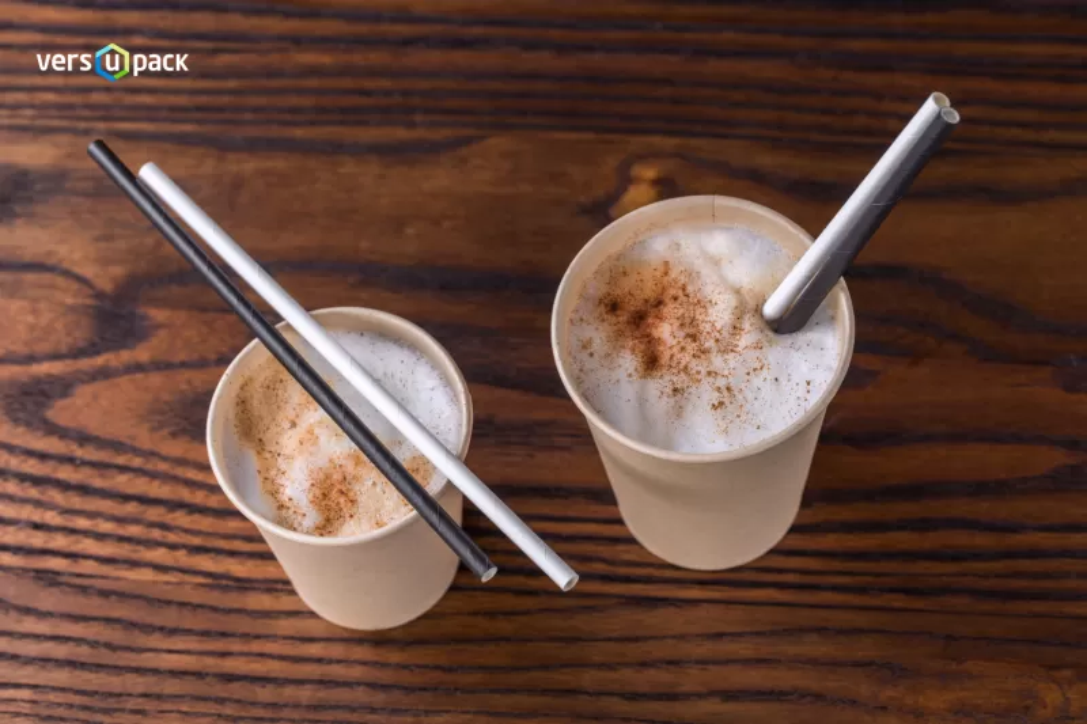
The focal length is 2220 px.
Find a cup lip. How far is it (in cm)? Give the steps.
Position in the image: (701, 455)
Endpoints: (552, 306), (843, 374)
Size in the image = √((843 − 552)² + (374 − 306)²) = 299 px
True size ≈ 9.0 cm
Depth = focal length × true size ÷ size in the image = 2220 × 9.0 ÷ 299 = 66.8 cm
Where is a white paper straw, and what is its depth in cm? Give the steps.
Position in the image: (360, 379)
Endpoints: (144, 167), (572, 587)
Size in the image = √((572 − 144)² + (587 − 167)²) = 600 px
True size ≈ 18.2 cm
Depth = focal length × true size ÷ size in the image = 2220 × 18.2 ÷ 600 = 67.3 cm
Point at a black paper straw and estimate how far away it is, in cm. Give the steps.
Position in the image: (295, 364)
Endpoints: (91, 144), (491, 576)
Size in the image = √((491 − 91)² + (576 − 144)²) = 589 px
True size ≈ 17.8 cm
Depth = focal length × true size ÷ size in the image = 2220 × 17.8 ÷ 589 = 67.1 cm
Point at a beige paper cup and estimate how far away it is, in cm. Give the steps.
Position in the image: (701, 484)
Endpoints: (674, 198), (720, 568)
Size in the image = √((720 − 674)² + (568 − 198)²) = 373 px
True size ≈ 11.9 cm
Depth = focal length × true size ÷ size in the image = 2220 × 11.9 ÷ 373 = 70.8 cm
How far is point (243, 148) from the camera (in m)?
0.85
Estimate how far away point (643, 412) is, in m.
0.69
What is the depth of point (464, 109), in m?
0.85
